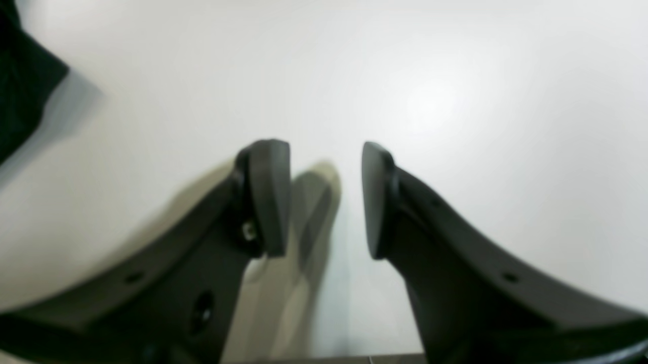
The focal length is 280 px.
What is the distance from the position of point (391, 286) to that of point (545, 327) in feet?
0.325

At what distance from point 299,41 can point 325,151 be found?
0.164 feet

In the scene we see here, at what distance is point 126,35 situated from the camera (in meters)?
0.111

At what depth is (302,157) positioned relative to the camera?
0.412ft

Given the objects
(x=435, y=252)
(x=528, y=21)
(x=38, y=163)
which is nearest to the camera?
(x=435, y=252)

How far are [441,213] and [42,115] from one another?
0.492ft

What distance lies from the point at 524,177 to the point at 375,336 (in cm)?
11.2

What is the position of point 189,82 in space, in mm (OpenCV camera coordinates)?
(-57, -42, 116)

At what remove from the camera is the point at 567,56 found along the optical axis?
147 millimetres

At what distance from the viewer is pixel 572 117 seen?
149mm

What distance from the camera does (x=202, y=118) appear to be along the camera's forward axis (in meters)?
0.118

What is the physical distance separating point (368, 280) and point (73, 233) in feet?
0.418

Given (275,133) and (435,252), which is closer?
(435,252)

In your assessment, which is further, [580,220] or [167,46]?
[580,220]

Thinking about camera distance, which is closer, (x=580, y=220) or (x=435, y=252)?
(x=435, y=252)

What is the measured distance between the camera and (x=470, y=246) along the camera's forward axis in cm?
6.1

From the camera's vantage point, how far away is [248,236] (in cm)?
9.2

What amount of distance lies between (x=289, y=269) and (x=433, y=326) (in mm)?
70

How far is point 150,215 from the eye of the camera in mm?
115

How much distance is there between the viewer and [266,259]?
0.409ft

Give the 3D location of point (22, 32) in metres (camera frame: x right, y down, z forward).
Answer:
(-0.117, -0.058, 0.105)

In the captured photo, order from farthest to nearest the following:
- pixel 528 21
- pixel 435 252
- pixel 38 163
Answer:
pixel 528 21 > pixel 38 163 > pixel 435 252

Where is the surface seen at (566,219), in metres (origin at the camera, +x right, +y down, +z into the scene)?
(0.133, 0.020, 0.151)
